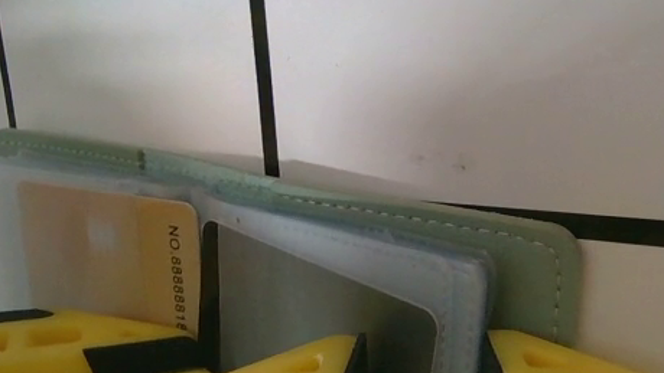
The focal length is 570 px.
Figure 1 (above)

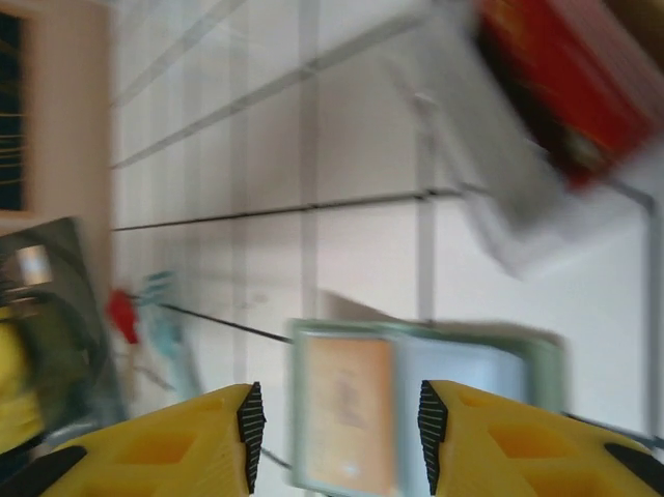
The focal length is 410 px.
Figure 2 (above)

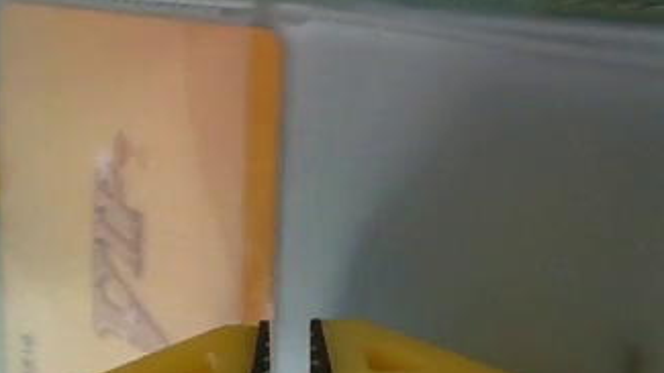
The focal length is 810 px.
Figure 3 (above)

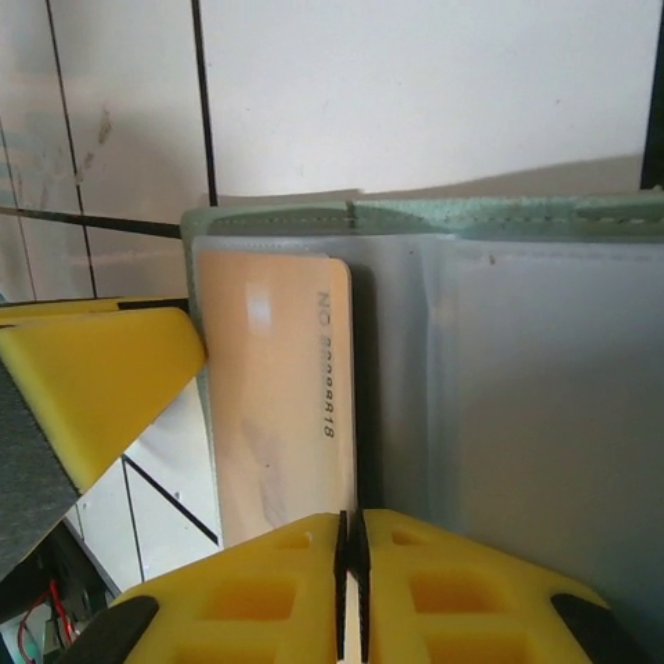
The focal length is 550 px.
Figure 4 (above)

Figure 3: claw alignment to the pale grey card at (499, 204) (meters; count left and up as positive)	(-0.026, 0.011)
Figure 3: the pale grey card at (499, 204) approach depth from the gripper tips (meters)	0.016
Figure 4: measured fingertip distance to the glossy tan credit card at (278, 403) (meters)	0.033
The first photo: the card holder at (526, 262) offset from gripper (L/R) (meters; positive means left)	-0.016
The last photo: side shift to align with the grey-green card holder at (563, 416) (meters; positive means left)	-0.024
